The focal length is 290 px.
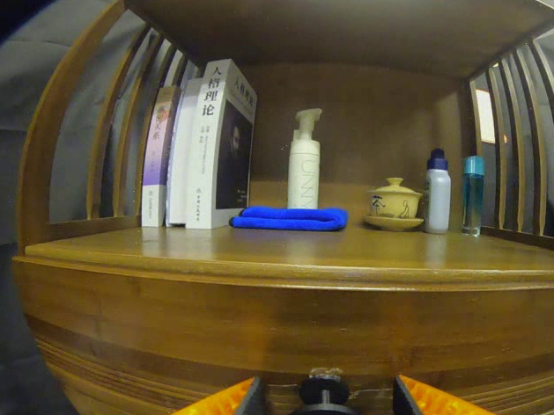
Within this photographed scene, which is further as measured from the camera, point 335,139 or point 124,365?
point 335,139

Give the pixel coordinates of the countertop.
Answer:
[328,254]

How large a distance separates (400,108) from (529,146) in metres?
0.250

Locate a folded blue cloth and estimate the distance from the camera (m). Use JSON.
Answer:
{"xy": [290, 217], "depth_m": 0.361}

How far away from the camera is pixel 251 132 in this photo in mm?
497

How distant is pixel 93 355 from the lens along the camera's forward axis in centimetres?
15.1

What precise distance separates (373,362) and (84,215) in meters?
0.342

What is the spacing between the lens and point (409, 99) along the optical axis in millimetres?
473

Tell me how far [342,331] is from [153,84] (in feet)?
1.456

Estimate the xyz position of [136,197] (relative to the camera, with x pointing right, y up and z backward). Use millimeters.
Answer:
(-201, 25, -382)

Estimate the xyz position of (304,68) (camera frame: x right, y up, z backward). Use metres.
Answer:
(0.038, 0.317, -0.503)

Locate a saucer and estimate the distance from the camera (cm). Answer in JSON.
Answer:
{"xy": [395, 224], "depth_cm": 36.2}

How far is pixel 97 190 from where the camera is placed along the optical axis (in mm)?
299

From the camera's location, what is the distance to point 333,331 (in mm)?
127

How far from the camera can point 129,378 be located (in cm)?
14.5

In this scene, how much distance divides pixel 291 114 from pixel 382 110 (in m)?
0.166

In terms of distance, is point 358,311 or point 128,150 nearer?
point 358,311

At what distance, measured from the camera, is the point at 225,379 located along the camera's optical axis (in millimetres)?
134

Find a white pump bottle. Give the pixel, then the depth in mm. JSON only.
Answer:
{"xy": [303, 160], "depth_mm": 397}

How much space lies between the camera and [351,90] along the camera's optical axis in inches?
19.32

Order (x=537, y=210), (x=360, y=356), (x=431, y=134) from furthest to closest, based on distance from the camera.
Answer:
(x=431, y=134), (x=537, y=210), (x=360, y=356)
